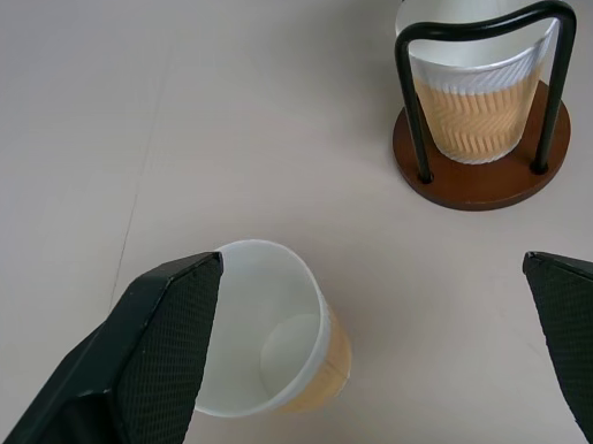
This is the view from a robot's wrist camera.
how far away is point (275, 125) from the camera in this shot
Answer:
around 33.9 cm
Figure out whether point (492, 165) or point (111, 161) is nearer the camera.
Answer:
point (492, 165)
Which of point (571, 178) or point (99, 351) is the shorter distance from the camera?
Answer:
point (99, 351)
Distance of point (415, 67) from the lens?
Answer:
around 21.7 cm
